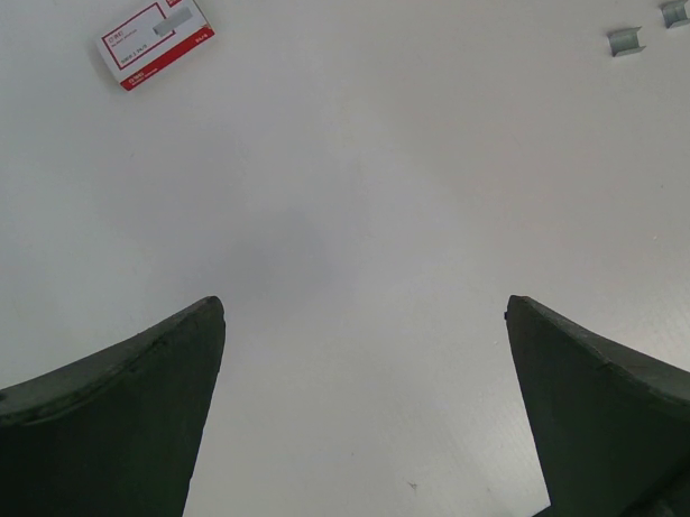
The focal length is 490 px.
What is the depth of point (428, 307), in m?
0.293
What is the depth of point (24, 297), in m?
0.316
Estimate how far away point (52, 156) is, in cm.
32.0
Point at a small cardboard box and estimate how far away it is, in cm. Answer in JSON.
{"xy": [164, 28], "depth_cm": 30.3}
